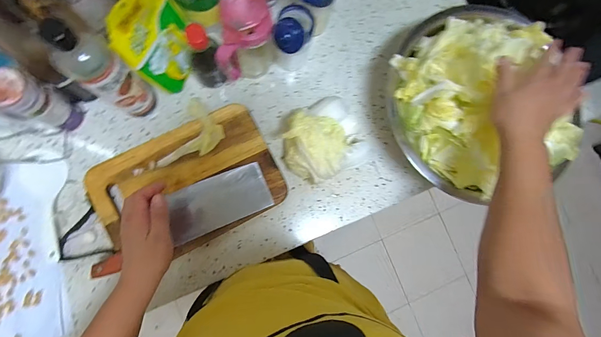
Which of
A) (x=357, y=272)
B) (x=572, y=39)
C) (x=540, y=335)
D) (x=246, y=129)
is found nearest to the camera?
(x=540, y=335)

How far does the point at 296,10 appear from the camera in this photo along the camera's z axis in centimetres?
48.9

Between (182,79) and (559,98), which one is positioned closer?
(559,98)

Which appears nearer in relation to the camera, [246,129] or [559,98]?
[559,98]

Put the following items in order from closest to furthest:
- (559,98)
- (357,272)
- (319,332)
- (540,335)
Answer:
(319,332) < (540,335) < (559,98) < (357,272)

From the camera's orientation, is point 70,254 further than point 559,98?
Yes

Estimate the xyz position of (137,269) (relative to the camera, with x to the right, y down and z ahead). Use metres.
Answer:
(-0.185, 0.115, 0.344)

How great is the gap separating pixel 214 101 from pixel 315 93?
0.631 ft

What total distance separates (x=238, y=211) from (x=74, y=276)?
287mm

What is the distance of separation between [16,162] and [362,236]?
1.206m

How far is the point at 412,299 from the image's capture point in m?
1.343

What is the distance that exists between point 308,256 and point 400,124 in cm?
29.3

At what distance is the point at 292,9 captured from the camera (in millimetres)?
489

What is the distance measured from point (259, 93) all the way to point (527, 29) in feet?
1.540

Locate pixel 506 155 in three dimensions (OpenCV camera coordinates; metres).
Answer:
(0.256, -0.016, 0.378)

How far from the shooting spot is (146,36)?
471 millimetres

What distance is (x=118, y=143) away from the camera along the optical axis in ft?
1.769

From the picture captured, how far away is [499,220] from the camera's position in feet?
1.213

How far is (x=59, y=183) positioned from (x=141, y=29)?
29.2 centimetres

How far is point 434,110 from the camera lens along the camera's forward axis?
0.454 meters

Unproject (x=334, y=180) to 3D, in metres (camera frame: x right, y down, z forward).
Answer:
(0.063, 0.023, 0.571)

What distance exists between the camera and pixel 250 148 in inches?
21.26

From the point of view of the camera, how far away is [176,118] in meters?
0.549
